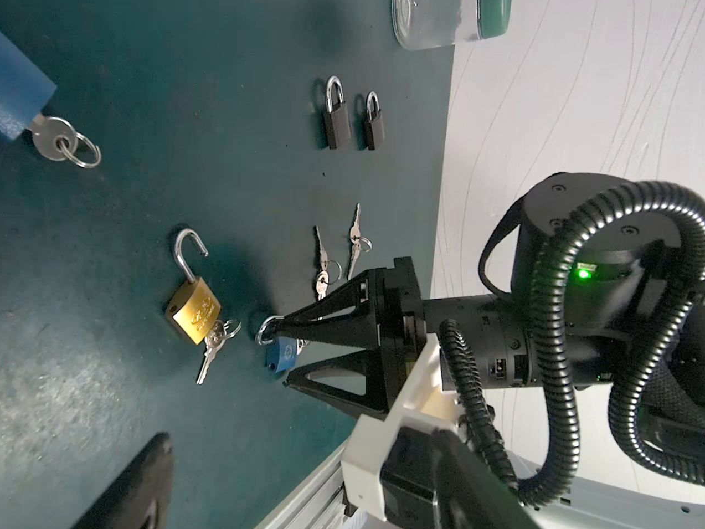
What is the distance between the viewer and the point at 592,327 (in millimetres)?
229

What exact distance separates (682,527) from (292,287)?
395 millimetres

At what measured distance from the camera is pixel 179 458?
200 mm

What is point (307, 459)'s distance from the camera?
0.35 meters

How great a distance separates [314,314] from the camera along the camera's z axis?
0.26 m

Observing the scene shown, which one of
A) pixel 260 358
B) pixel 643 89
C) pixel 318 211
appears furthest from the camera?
pixel 643 89

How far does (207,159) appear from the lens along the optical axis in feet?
0.63

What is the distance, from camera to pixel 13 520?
0.13 m

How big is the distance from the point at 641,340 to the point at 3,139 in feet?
0.95

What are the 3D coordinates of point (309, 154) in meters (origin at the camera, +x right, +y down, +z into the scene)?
(-0.036, -0.082, 0.288)

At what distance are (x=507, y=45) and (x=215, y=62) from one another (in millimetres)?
733

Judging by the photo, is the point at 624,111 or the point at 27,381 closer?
the point at 27,381

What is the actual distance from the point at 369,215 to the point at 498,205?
0.43 meters

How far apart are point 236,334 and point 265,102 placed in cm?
14.0

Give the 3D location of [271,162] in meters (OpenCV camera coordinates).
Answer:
(-0.056, -0.065, 0.244)

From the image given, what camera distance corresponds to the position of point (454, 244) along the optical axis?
0.79 meters

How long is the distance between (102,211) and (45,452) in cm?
9.1

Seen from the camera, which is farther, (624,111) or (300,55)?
(624,111)

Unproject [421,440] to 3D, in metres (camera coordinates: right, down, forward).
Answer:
(0.030, 0.076, 0.184)

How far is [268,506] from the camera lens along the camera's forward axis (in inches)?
11.59

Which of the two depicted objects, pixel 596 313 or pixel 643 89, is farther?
pixel 643 89

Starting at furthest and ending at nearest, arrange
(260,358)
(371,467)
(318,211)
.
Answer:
(318,211) → (260,358) → (371,467)

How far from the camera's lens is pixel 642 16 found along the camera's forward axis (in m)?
0.68
